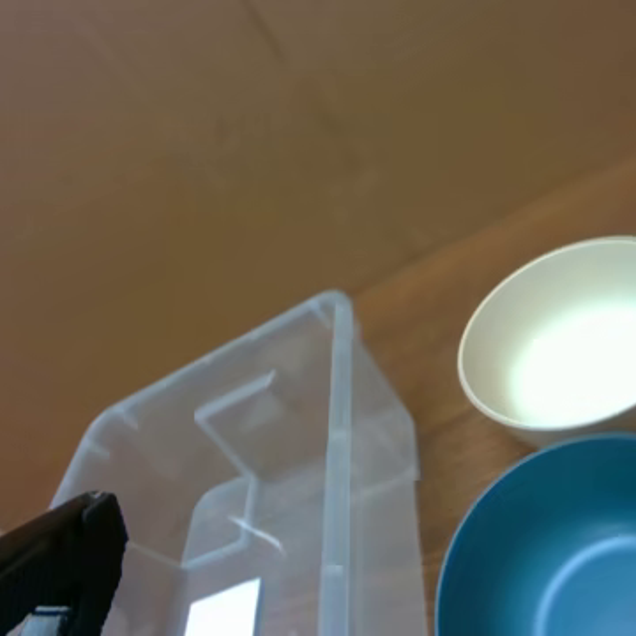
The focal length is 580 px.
**Question:** In the hand cam, gripper up or down to aim squarely at the blue bowl at x=555, y=566?
**Answer:** Down.

**Question:** How far must the end effector move forward until its tips are level with the blue bowl at x=555, y=566? Round it.
**Answer:** 17 centimetres.

**Question:** I'm aiming for the blue bowl at x=555, y=566: left or right from here?
**Answer:** Right.

